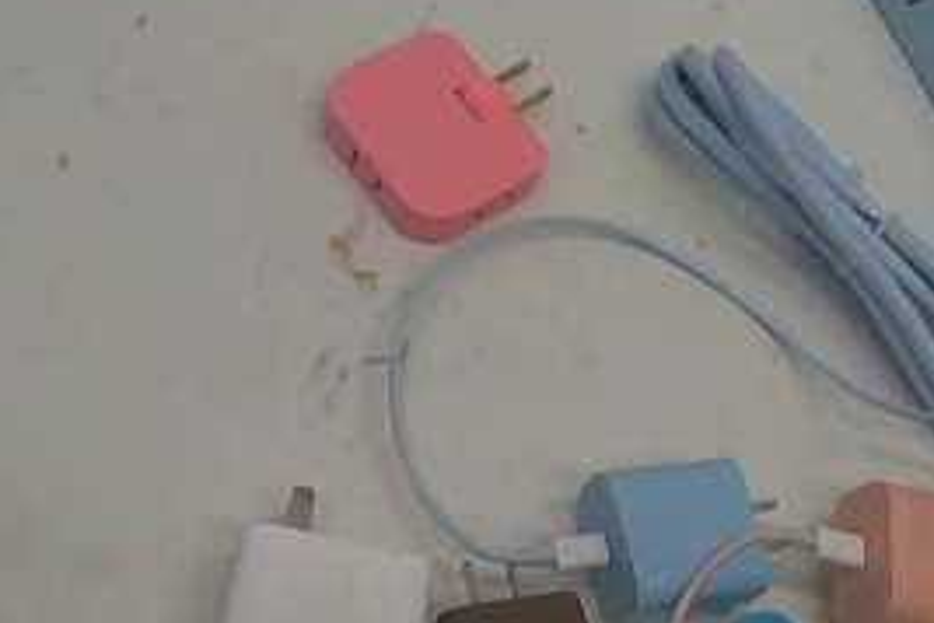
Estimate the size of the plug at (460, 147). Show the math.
True size ~ 6.8 cm
Edge pixels: (388, 46), (504, 209)
Size in the image = sqrt((504 - 388)**2 + (209 - 46)**2) = 200 px
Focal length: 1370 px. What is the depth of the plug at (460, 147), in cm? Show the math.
Depth = focal length * true size / size in the image = 1370 * 6.8 / 200 = 46.6 cm
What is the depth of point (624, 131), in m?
0.466
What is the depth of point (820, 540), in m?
0.387
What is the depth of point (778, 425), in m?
0.429
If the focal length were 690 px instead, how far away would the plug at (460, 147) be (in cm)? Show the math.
Depth = focal length * true size / size in the image = 690 * 6.8 / 200 = 23.5 cm
